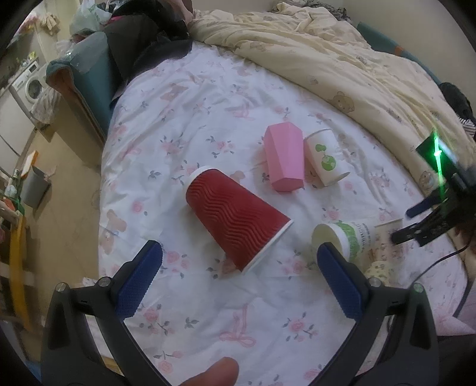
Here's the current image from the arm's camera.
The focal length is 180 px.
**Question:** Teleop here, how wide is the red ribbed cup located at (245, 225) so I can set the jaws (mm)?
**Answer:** 66 mm

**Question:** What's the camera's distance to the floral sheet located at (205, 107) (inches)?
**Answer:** 13.8 in

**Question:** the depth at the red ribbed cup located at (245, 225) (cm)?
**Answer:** 18.0 cm

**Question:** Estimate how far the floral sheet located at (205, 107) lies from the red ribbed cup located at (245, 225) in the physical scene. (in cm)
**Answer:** 27.8 cm

